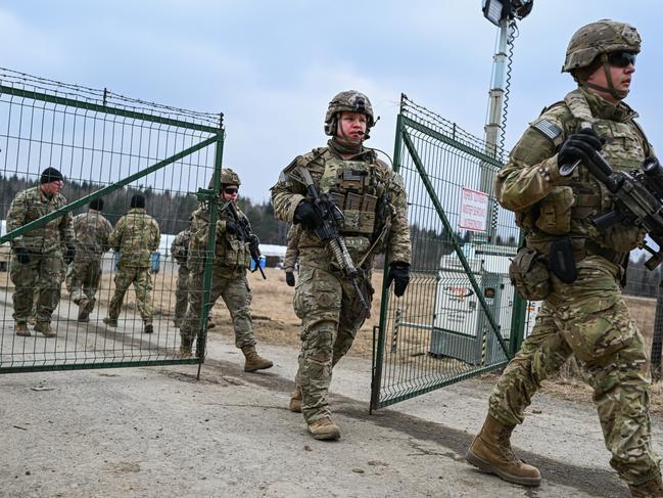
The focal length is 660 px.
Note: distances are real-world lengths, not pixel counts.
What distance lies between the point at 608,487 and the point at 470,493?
0.94 meters

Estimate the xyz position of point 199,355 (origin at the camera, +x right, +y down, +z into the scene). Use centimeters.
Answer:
(-114, 92, 570)

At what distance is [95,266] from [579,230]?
284 inches

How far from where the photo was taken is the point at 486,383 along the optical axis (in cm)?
655

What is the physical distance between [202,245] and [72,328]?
3565mm

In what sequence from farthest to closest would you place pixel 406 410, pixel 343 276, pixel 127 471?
pixel 406 410 → pixel 343 276 → pixel 127 471

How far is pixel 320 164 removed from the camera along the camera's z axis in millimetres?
4398

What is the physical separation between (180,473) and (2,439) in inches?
43.1

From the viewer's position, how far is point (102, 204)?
5238 mm

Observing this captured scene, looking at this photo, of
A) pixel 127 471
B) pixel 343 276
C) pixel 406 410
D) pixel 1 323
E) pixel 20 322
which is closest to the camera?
pixel 127 471

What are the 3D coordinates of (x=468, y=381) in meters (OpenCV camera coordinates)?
(1.37, 1.33, 6.61)

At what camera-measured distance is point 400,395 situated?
16.7ft

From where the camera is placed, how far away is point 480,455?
354cm

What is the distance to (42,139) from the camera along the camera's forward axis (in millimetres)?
4570

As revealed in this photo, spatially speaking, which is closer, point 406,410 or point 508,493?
point 508,493

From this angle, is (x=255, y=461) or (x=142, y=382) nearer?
(x=255, y=461)

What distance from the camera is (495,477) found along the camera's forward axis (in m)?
3.55

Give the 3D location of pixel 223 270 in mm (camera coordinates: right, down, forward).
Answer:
(-1065, 211, 6508)

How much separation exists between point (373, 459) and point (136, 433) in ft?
4.50

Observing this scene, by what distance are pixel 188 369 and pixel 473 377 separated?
9.32 feet

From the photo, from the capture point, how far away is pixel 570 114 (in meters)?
3.22

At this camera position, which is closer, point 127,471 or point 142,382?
point 127,471

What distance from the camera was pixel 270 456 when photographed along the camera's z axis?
11.6 feet
